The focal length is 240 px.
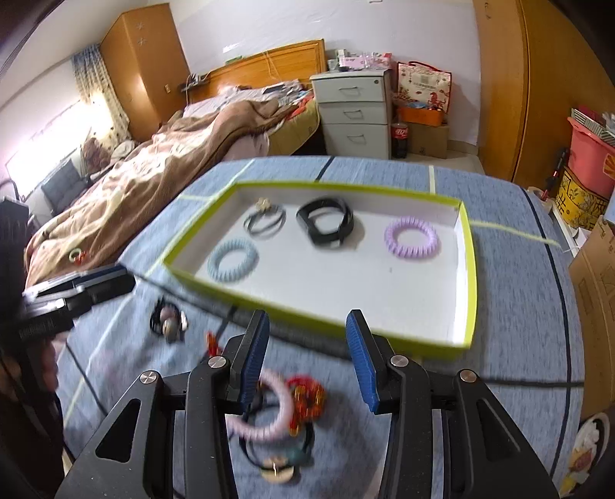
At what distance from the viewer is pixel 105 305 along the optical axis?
0.759 ft

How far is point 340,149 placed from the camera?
1307 mm

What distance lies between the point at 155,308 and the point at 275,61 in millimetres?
1848

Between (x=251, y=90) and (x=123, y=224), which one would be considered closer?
(x=123, y=224)

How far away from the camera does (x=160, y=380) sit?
0.210 feet

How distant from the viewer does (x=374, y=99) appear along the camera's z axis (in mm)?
976

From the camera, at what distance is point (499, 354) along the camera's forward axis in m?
0.121

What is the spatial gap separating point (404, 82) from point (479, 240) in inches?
55.66

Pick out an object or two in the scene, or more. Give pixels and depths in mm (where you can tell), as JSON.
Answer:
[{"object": "red ornament", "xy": [307, 397], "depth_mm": 129}, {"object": "purple coil tie", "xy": [411, 238]}, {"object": "green-rimmed white box", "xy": [319, 324], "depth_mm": 152}, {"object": "light blue coil tie", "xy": [232, 260]}, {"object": "pink coil tie", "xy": [265, 412]}, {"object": "black band", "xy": [324, 220]}]

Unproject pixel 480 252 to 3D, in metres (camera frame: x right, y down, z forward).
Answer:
(0.170, -0.005, 0.185)

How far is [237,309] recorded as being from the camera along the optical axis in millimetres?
199

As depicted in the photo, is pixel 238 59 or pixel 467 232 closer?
pixel 467 232

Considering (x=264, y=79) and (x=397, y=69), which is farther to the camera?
(x=264, y=79)

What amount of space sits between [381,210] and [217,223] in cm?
19.6

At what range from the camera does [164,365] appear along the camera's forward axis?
6.68 inches

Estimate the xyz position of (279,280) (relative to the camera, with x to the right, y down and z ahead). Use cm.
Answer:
(-2.4, 2.0, 21.1)

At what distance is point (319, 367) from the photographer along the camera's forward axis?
0.502 feet

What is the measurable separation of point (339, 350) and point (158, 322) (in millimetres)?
175
